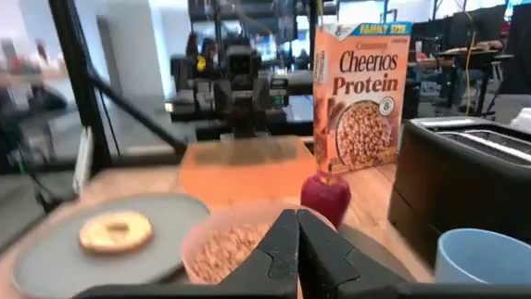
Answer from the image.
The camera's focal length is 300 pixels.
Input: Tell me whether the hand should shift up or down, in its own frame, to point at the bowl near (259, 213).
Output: For pointing at the bowl near (259, 213), the required vertical shift in gripper coordinates is down.
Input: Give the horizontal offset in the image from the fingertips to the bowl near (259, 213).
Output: Roughly 27mm to the left for the bowl near (259, 213).
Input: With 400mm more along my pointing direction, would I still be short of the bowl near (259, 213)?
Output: nope
